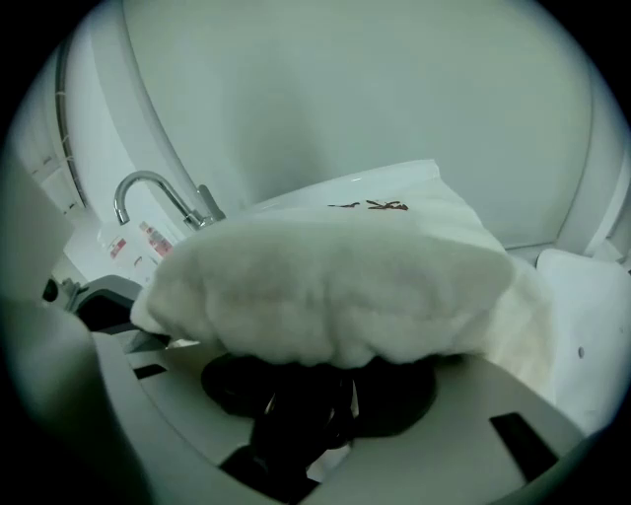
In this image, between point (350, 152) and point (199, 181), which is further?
point (199, 181)

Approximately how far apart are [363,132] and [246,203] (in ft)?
1.430

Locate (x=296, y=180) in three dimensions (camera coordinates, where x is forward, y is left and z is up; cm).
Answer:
(40.6, 6.0, 20.6)

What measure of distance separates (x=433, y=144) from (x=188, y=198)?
2.811 ft

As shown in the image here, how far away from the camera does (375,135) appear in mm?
280

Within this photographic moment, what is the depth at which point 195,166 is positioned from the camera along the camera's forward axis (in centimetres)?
42.5

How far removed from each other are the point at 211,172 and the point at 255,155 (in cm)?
21.4

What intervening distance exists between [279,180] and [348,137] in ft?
0.752

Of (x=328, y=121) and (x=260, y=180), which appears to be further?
(x=260, y=180)

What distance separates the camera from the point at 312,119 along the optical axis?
11.18 inches

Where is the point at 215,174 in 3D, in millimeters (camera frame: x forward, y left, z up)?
(438, 364, 279)

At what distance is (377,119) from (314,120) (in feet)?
0.476

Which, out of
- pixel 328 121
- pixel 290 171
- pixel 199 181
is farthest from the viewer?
pixel 199 181

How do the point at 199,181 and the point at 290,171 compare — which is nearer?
the point at 290,171

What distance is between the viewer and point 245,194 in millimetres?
476

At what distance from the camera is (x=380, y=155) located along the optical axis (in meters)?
0.309

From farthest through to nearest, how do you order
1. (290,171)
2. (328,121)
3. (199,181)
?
(199,181) → (290,171) → (328,121)

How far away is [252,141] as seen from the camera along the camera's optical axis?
0.343m

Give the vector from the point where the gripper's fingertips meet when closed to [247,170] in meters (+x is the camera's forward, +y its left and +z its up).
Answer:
(0.302, 0.209, 0.309)

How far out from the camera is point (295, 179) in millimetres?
404

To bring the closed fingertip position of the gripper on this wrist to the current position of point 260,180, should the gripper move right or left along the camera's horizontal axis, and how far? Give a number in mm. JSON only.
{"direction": "left", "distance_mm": 170}

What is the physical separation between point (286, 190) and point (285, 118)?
7.93 inches

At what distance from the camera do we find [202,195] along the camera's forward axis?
0.273 meters

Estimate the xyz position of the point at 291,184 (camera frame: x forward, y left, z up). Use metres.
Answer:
(0.418, 0.076, 0.199)

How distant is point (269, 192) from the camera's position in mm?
452

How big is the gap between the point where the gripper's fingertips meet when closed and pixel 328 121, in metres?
0.398
